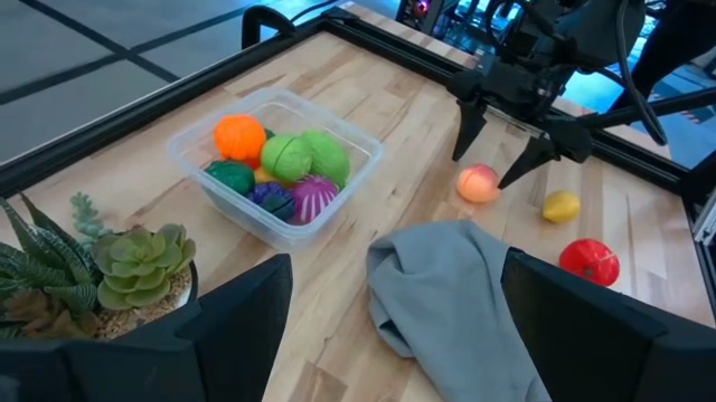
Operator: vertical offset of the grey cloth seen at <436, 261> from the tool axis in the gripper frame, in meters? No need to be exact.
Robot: 0.11 m down.
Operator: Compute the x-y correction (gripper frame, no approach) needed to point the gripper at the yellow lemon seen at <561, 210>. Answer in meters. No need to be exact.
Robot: 0.25 m to the right, 0.11 m down.
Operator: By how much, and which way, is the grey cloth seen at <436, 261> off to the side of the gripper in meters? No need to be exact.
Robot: 0.06 m to the right.
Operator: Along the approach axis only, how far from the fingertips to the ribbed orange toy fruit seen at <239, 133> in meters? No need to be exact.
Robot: 0.27 m.
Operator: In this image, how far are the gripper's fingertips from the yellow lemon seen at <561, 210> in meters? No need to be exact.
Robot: 0.44 m.
